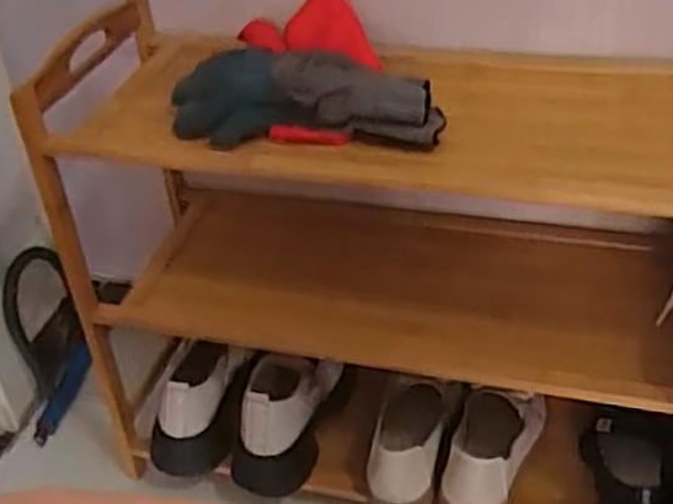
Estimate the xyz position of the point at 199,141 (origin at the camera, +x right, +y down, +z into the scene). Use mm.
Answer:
(-112, -90, 712)

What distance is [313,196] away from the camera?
953 mm

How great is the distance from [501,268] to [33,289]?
54.3 centimetres

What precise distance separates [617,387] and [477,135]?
0.769ft

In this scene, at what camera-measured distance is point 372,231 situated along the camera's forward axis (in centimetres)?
92.3

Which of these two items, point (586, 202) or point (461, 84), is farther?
point (461, 84)

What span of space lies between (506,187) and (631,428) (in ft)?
1.262

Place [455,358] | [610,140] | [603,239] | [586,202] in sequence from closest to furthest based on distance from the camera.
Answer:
[586,202] → [610,140] → [455,358] → [603,239]

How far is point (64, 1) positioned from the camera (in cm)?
90.3

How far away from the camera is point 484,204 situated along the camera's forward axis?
934mm

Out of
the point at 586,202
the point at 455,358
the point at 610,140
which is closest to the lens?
the point at 586,202

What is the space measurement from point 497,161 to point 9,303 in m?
0.625

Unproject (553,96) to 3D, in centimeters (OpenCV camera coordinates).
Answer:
(18.3, -13.2, 74.3)

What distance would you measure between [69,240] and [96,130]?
11.9 cm

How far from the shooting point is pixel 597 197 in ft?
2.022

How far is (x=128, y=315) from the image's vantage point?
32.83 inches

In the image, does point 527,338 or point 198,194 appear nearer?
point 527,338

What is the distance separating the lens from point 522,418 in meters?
0.876

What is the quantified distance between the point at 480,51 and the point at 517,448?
0.385 metres

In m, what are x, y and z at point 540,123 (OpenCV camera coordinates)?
(0.167, -0.105, 0.717)

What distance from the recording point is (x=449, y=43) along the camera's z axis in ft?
2.765

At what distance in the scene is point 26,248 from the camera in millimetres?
1008

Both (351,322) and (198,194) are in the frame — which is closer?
(351,322)
